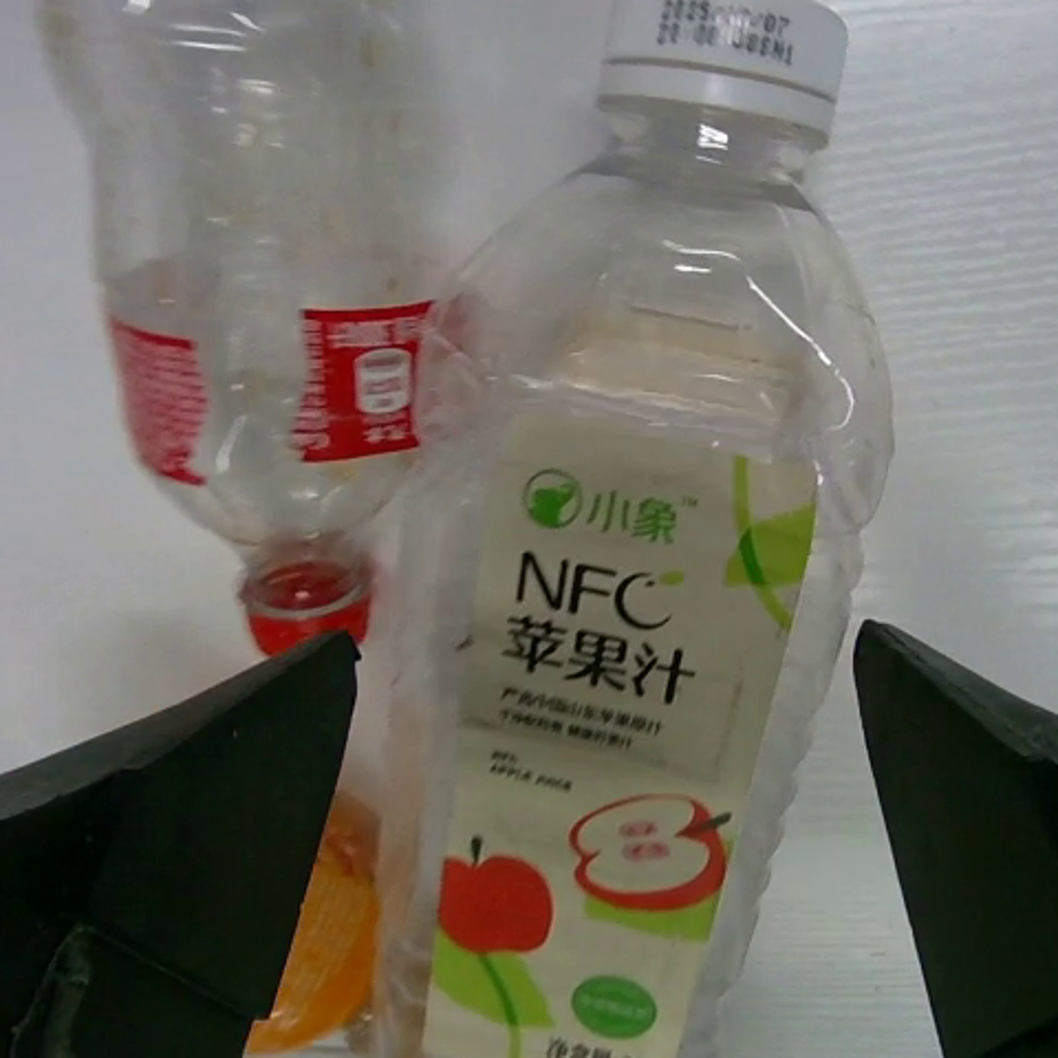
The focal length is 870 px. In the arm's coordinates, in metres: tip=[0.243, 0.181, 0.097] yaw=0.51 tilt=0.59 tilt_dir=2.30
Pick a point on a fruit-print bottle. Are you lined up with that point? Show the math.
Fruit-print bottle: pixel (653, 402)
Going straight down, the gripper lands at: (604, 648)
Error right in the picture ≈ 0.009 m
Error up in the picture ≈ 0.043 m
Picture right, in the arm's axes = (cos(yaw), sin(yaw)) = (cos(0.51), sin(0.51)) = (0.873, 0.488)
Picture up, in the arm's axes = (-sin(yaw), cos(yaw)) = (-0.488, 0.873)
Move = error right * picture right + error up * picture up = 0.009 * (0.873, 0.488) + 0.043 * (-0.488, 0.873) = (-0.013, 0.042) m
Goal = tip + move = (0.243, 0.181) + (-0.013, 0.042) = (0.230, 0.223) m
Length of the move = sqrt((-0.013)^2 + 0.042^2) = 0.044 m
Lined up (within 0.02 m)? 0.044 >= 0.02, so no
